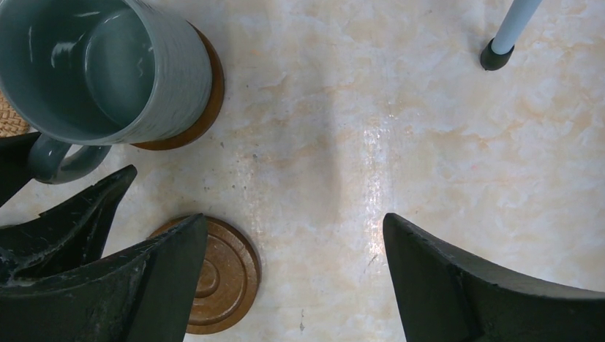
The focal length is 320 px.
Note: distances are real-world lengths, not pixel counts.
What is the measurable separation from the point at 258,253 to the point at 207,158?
0.311 feet

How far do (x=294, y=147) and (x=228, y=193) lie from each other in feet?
0.229

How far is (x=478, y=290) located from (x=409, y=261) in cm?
4.3

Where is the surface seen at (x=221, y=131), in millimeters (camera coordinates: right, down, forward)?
(-69, -34, 268)

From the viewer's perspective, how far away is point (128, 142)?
19.0 cm

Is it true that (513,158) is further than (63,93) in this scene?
Yes

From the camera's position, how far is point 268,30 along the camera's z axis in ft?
0.835

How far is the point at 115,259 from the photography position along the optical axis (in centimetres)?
8.9

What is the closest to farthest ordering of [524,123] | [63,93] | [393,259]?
1. [393,259]
2. [63,93]
3. [524,123]

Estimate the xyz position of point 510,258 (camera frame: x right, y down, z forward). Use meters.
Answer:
(0.185, 0.078, 0.277)

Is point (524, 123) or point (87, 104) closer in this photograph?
point (87, 104)

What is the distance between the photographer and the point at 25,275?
0.125m

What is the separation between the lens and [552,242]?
274 mm

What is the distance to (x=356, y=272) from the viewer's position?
28.3 centimetres

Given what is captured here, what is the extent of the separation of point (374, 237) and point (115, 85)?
24.7 cm

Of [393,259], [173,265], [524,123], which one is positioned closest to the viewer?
[173,265]

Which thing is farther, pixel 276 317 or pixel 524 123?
pixel 276 317

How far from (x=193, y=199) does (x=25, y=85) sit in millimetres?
138

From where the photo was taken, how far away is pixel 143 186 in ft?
0.907

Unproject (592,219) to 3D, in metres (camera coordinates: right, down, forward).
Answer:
(0.252, 0.042, 0.270)

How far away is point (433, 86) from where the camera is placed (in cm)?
25.8

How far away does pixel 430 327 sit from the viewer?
0.095 meters

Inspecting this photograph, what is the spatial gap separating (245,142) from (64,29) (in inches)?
5.54
